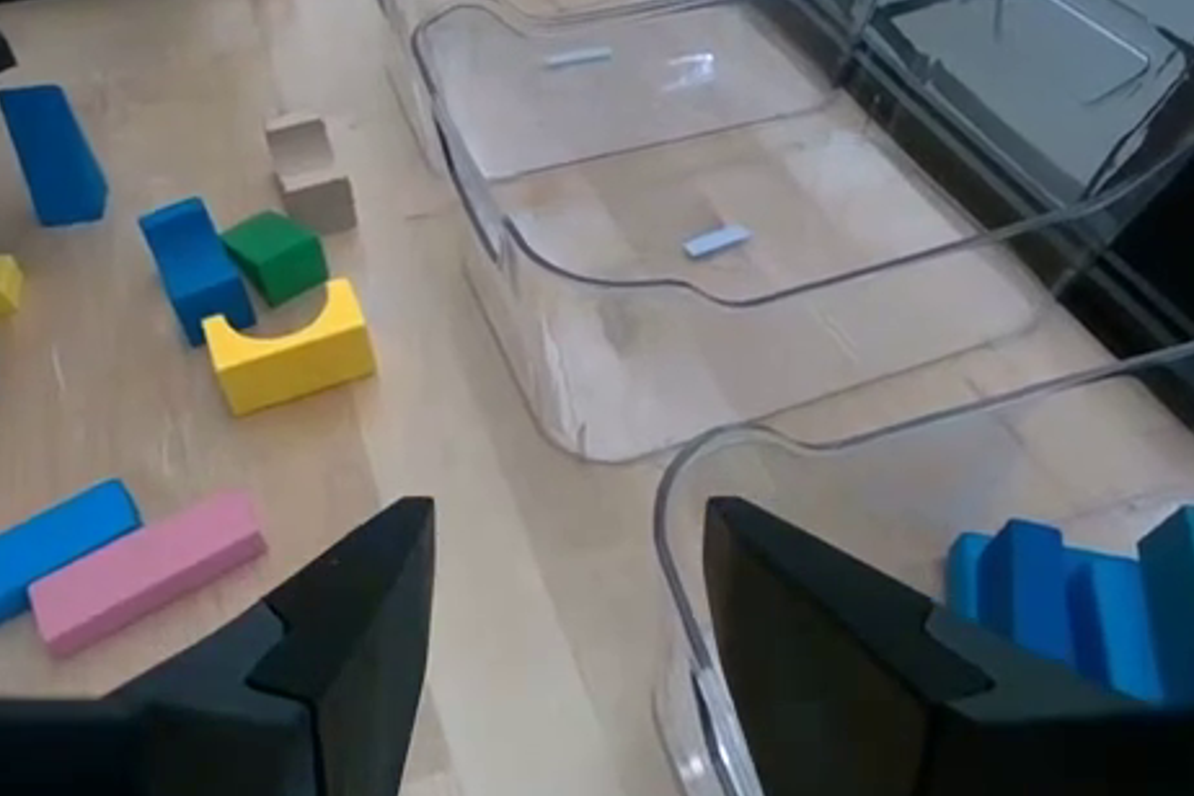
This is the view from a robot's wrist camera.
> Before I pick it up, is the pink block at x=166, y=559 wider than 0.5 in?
yes
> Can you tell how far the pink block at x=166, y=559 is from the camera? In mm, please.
roughly 283 mm
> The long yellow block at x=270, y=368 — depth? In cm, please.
roughly 32.4 cm
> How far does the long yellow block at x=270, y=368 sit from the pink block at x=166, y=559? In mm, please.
roughly 81 mm
